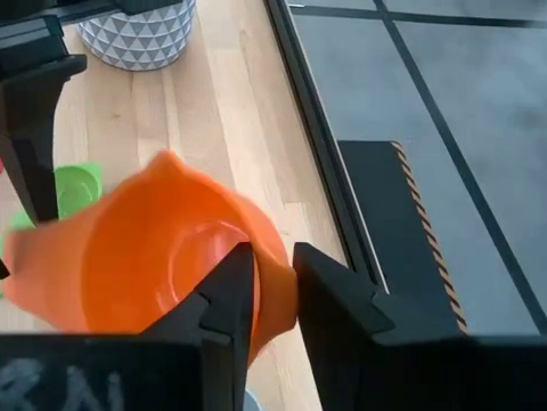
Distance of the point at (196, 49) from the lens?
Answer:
Looks like 44.2 cm.
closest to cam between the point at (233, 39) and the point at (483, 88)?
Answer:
The point at (233, 39) is nearer.
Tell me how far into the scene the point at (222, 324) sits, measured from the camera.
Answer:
6.3 cm or so.
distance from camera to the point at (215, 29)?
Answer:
Around 46.6 cm.
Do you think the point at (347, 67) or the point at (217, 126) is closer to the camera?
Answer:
The point at (217, 126) is nearer the lens.
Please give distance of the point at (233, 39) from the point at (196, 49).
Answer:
It's about 5.4 cm.
